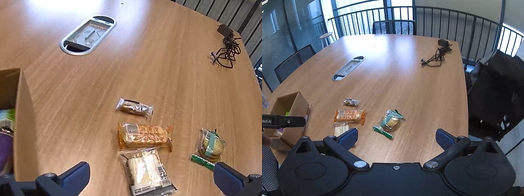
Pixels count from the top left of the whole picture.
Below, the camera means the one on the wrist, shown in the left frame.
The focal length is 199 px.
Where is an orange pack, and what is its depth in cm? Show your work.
Position in the image: (145, 137)
Endpoints: (118, 135), (170, 138)
Size in pixels = sqrt((170 - 118)**2 + (138 - 135)**2) = 52 px
Real size ~ 9.2 cm
Distance = focal length * real size / size in pixels = 199 * 9.2 / 52 = 35.2 cm
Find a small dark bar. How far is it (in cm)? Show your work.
Position in the image: (134, 107)
Endpoints: (117, 103), (152, 112)
Size in pixels = sqrt((152 - 117)**2 + (112 - 103)**2) = 36 px
Real size ~ 6.9 cm
Distance = focal length * real size / size in pixels = 199 * 6.9 / 36 = 38.1 cm
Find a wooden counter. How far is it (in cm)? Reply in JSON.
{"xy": [154, 51], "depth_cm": 54.6}
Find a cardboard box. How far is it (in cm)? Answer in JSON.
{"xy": [23, 125], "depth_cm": 20.9}
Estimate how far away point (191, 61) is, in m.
0.580
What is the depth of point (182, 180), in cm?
32.8
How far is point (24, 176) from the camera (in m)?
0.174
